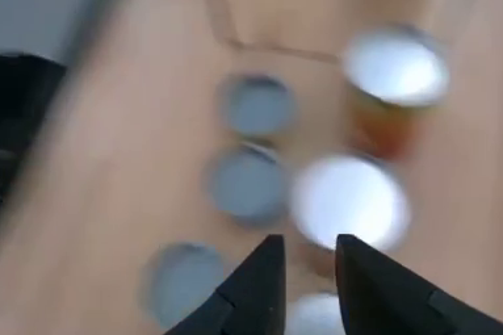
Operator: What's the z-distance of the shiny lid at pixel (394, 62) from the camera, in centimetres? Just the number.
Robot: 29.6
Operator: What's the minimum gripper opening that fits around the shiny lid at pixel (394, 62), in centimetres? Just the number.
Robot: 7.0
